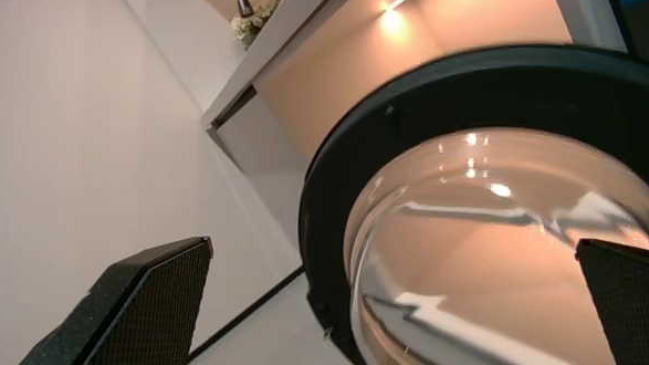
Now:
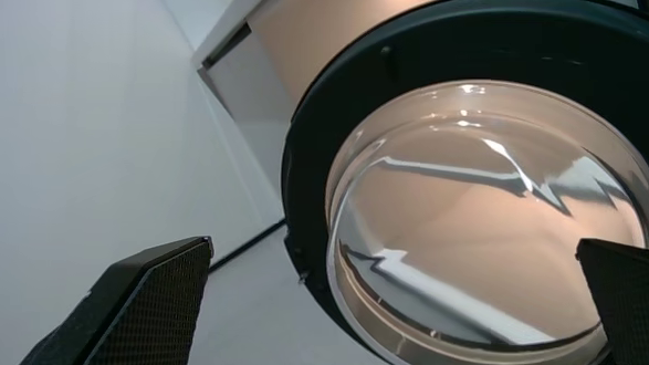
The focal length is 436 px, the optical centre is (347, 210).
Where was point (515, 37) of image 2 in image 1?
[512, 87]
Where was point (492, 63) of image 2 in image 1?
[493, 113]
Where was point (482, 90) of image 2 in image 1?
[486, 138]
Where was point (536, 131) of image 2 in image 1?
[543, 172]
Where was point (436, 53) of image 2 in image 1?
[438, 108]
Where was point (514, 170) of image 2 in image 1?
[524, 209]
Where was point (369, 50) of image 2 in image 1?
[375, 110]
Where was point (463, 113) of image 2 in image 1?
[471, 161]
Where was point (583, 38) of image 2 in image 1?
[577, 83]
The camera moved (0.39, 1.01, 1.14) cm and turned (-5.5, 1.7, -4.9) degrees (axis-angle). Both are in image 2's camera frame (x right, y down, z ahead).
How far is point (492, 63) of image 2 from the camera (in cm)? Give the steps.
Match in image 1: (493, 113)
Lens distortion: small
Without the rotation = (493, 113) rotated by (5.5, -1.7, 4.9) degrees = (492, 82)
Shift in y = 82 - 63 = 19 px
Pixels from centre = 82 - 210 = -128 px
Depth = (focal length · move down - pixels from centre · move ahead) / shift = (436 · 1.01 - (-128) · 1.14) / 19 = (440.36 - (-145.92)) / 19 = 586.28 / 19 = 30.9 cm
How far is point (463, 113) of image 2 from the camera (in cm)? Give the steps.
Match in image 1: (471, 161)
Lens distortion: small
Without the rotation = (471, 161) rotated by (5.5, -1.7, 4.9) degrees = (464, 129)
Shift in y = 129 - 113 = 16 px
Pixels from centre = 129 - 210 = -81 px
Depth = (focal length · move down - pixels from centre · move ahead) / shift = (436 · 1.01 - (-81) · 1.14) / 16 = (440.36 - (-92.34)) / 16 = 532.7 / 16 = 33.3 cm
